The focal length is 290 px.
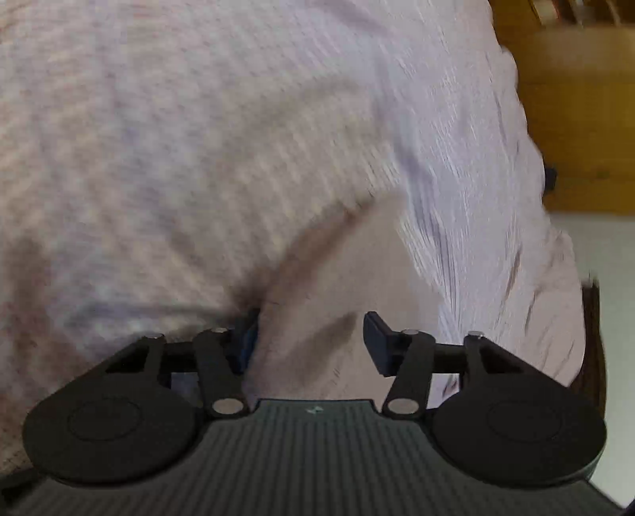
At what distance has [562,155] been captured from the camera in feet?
6.469

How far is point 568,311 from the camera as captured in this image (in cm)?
96.9

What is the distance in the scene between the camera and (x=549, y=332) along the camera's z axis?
93.0 centimetres
